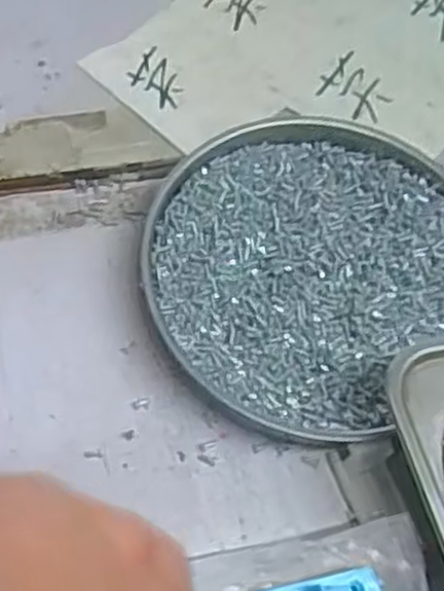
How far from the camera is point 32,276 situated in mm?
323

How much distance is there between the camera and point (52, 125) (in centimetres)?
34.8

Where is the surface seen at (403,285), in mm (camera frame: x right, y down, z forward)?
(71, -4, 331)

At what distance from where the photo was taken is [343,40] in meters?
0.391

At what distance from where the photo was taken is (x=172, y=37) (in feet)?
1.251

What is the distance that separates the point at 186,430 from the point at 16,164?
0.443 ft

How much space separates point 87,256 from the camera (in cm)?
33.2

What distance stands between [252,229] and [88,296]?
0.240ft

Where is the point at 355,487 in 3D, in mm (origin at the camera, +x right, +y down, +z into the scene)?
(47, 70, 300)

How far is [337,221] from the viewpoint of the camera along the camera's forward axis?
1.123 feet

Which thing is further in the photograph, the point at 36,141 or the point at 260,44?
the point at 260,44

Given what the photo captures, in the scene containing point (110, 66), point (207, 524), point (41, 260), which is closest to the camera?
point (207, 524)

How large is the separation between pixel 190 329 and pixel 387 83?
6.19 inches

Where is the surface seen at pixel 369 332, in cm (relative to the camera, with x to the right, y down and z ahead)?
(5.6, 1.4, 32.1)

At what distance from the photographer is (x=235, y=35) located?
385 millimetres

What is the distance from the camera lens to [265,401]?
304 mm

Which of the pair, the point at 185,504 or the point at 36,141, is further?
the point at 36,141

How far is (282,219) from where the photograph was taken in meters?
0.340

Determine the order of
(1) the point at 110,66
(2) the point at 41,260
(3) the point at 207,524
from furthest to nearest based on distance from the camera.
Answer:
1. (1) the point at 110,66
2. (2) the point at 41,260
3. (3) the point at 207,524

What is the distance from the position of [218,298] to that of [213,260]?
1.6cm

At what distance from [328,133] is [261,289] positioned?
7.9 centimetres

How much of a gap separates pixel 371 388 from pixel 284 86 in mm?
151

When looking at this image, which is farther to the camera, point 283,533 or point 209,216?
point 209,216
